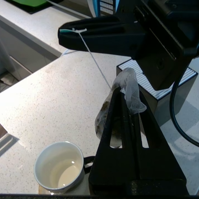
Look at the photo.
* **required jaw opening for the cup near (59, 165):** 9.1 cm.
